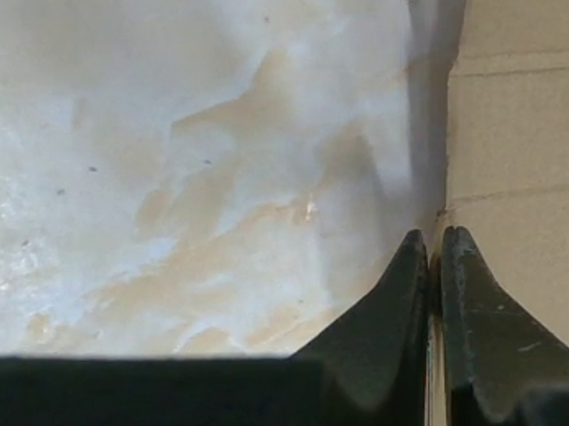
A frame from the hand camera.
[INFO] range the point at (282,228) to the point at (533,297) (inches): 2.8
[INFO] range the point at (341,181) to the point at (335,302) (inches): 1.3
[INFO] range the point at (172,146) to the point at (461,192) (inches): 2.6
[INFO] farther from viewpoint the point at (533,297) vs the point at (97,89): point at (533,297)
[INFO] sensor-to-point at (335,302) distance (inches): 7.2
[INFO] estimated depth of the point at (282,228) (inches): 6.8
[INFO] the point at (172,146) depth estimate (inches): 6.3
